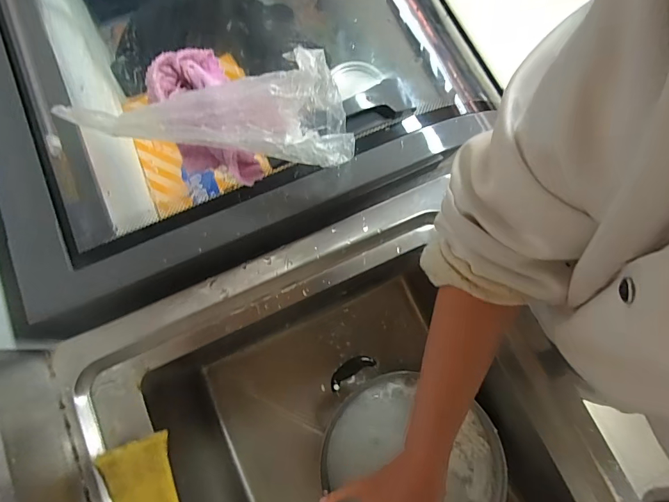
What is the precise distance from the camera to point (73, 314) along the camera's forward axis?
1.426 feet

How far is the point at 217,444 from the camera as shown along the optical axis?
1.985 ft

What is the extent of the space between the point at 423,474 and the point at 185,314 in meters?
0.315

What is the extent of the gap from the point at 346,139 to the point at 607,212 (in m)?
0.281

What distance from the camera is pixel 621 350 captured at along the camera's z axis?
0.753 ft

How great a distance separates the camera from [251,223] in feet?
1.465

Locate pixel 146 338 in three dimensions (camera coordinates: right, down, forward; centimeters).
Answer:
(-22.5, 10.5, 46.6)

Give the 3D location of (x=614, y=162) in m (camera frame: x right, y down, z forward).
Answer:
(0.125, -0.040, 0.174)

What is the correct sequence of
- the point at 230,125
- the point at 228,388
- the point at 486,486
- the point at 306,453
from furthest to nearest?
the point at 306,453 → the point at 228,388 → the point at 486,486 → the point at 230,125

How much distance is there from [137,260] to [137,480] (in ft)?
0.782

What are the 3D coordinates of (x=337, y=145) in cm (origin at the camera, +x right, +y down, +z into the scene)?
(0.3, -11.5, 42.2)

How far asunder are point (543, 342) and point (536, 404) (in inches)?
2.96

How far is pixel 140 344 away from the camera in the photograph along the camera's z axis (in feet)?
1.522

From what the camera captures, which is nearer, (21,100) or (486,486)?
(21,100)

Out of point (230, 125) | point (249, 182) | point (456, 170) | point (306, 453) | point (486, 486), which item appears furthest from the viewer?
point (306, 453)

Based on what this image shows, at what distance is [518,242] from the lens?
10.12 inches

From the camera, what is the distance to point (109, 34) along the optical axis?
0.997m

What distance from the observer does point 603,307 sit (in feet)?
0.779

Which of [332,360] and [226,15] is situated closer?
[332,360]

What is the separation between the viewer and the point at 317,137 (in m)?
0.410

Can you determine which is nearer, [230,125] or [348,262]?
[230,125]

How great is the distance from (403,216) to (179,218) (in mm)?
276

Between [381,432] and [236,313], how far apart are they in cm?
29.7
